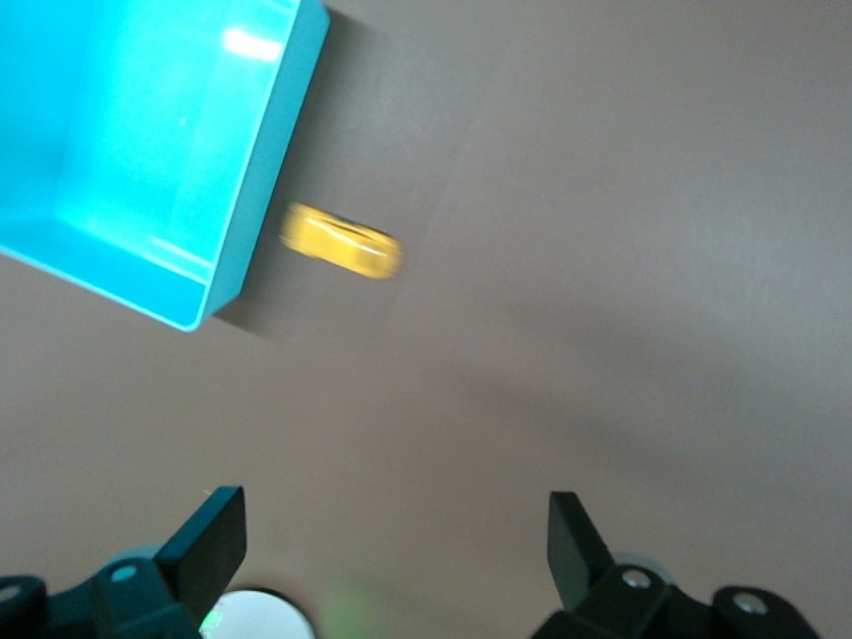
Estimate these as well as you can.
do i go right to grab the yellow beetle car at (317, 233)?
No

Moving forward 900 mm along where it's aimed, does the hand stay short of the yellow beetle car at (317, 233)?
No

